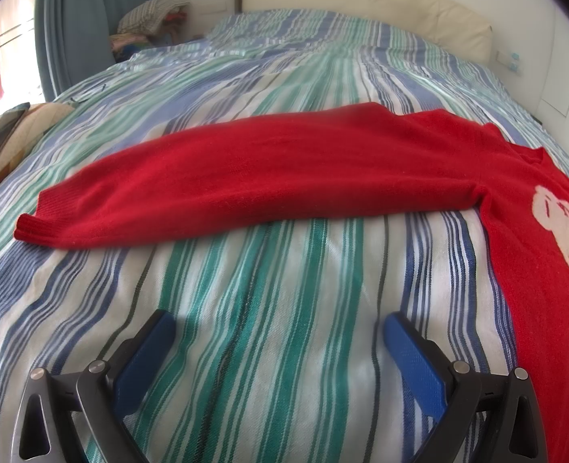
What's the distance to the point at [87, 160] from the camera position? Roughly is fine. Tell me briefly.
About 0.17 metres.

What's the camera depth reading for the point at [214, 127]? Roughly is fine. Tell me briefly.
Approximately 0.17 metres.

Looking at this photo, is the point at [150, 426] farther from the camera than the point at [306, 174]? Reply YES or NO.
NO

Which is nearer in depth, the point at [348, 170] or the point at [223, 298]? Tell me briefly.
The point at [223, 298], I think.

